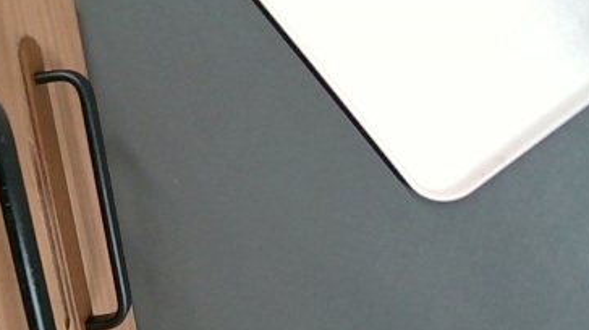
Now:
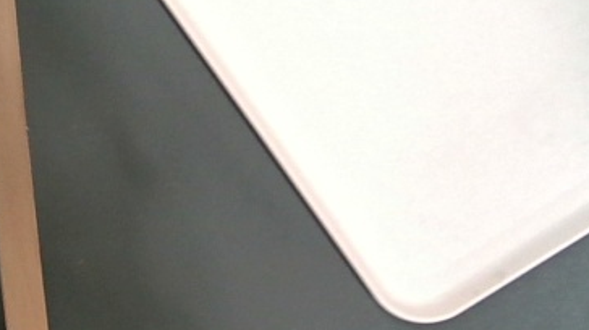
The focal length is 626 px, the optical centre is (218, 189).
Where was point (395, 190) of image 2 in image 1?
[418, 101]
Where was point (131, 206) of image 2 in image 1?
[213, 132]
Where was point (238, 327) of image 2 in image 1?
[303, 219]
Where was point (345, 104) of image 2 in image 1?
[377, 38]
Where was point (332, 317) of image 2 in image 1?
[375, 204]
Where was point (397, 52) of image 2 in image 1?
out of view
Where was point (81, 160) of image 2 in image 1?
[170, 99]
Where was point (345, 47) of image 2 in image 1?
out of view
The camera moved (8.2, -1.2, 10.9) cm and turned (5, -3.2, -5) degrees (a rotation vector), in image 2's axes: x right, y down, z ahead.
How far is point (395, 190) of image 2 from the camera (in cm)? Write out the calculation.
Same point in image 1: (418, 101)
Lens distortion: small
Corrected for the turn = (418, 101) rotated by (-5, 3.2, 5) degrees = (460, 174)
Disparity in x = 460 - 395 = 65 px
Pixels from centre = 460 - 218 = 242 px
Depth = (focal length · move right - pixels from centre · move ahead) / disparity = (626 · 8.2 - 242 · 10.9) / 65 = (5133.2 - 2637.8) / 65 = 2495.4 / 65 = 38.4 cm
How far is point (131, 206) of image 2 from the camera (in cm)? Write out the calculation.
Same point in image 1: (213, 132)
Lens distortion: small
Corrected for the turn = (213, 132) rotated by (-5, 3.2, 5) degrees = (251, 188)
Disparity in x = 251 - 131 = 120 px
Pixels from centre = 251 - 218 = 33 px
Depth = (focal length · move right - pixels from centre · move ahead) / disparity = (626 · 8.2 - 33 · 10.9) / 120 = (5133.2 - 359.7) / 120 = 4773.5 / 120 = 39.8 cm
